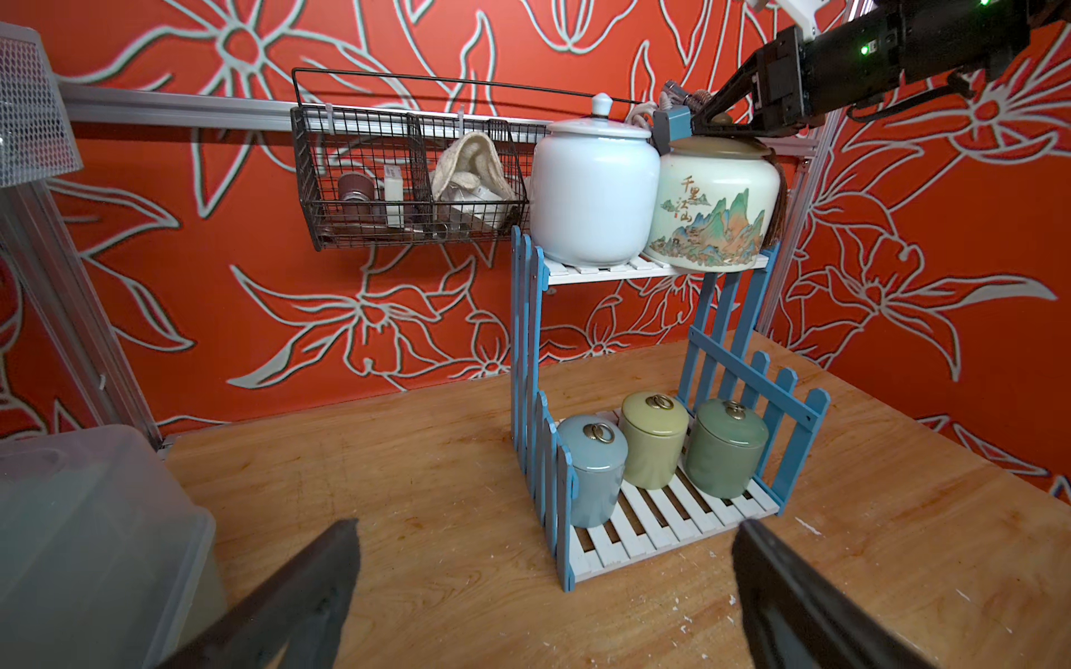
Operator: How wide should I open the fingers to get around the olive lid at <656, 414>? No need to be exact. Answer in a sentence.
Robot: It measures about 49 mm.
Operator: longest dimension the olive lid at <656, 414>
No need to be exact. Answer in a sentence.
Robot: It's 77 mm long.
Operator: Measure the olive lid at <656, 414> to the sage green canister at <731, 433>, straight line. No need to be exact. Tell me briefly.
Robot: Around 85 mm.
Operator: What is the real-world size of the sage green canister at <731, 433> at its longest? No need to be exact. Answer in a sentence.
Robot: It comes to about 111 mm.
